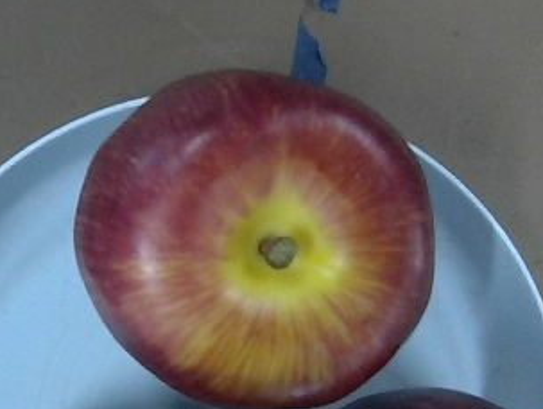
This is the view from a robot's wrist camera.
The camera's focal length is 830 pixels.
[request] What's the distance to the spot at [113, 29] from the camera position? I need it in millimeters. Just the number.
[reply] 228
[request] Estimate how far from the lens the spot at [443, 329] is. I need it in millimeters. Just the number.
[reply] 236
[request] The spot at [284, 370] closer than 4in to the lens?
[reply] No.
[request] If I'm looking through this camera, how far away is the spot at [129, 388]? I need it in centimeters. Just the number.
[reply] 22.6
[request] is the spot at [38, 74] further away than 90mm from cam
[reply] Yes.
